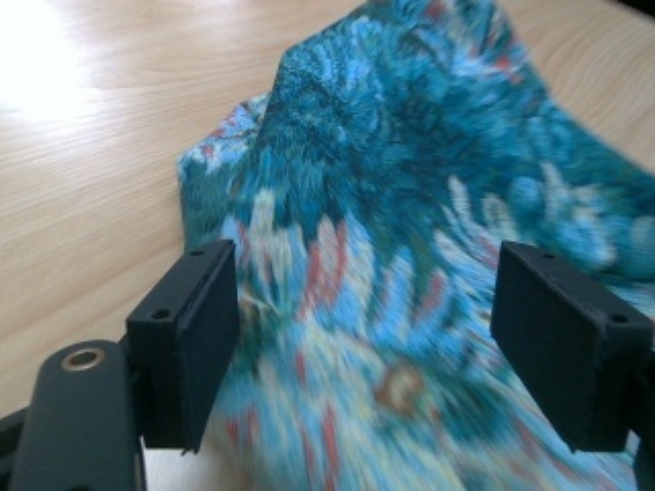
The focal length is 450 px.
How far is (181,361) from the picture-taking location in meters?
0.065

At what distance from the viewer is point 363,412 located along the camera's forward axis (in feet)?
0.388

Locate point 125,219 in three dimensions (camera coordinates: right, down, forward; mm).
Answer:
(-77, -10, 169)

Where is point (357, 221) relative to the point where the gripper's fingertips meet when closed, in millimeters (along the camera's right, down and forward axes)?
(0, -15, 37)

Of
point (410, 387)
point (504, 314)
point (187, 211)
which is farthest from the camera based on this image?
point (187, 211)

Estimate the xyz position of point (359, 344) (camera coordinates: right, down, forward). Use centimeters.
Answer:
(0.8, 2.6, 11.8)

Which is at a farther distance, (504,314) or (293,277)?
(293,277)

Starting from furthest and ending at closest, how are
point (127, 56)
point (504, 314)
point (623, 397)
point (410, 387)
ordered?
point (127, 56), point (410, 387), point (504, 314), point (623, 397)

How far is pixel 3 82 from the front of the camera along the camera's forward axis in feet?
0.679

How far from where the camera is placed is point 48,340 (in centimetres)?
13.6

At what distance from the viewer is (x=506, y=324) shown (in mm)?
90

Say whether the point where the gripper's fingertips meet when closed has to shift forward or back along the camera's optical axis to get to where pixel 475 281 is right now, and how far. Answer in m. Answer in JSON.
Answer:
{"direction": "forward", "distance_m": 0.040}

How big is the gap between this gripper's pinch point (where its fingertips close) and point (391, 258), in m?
0.033

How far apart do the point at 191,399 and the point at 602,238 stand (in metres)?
0.166

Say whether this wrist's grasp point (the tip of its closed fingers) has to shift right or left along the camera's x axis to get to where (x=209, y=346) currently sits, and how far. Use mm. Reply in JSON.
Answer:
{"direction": "left", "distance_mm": 31}

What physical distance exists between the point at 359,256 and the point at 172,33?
19.6 centimetres

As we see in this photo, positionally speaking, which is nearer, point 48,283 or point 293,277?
point 293,277

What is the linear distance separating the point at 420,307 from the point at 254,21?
0.734 feet

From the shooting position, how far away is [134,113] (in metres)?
0.207

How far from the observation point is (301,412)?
0.103 metres

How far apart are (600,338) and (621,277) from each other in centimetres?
12.1

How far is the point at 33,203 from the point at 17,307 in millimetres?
46

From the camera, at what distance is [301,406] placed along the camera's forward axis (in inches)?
4.05

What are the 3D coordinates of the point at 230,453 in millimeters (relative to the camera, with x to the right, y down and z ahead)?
(-26, 56, 119)

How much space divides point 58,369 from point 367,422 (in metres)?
0.079

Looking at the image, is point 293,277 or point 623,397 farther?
point 293,277

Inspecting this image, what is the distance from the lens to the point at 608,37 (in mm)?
337
